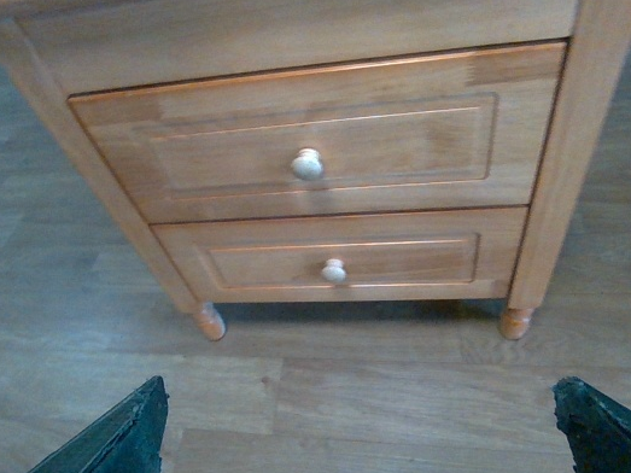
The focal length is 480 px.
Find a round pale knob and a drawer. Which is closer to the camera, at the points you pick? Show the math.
Round pale knob: at (307, 167), depth ≈ 39.1 cm
Drawer: at (438, 253), depth ≈ 48.9 cm
Comparison: 39.1 < 48.9
Answer: round pale knob
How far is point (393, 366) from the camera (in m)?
0.64
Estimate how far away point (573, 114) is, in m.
0.35
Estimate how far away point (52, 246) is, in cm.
92.0
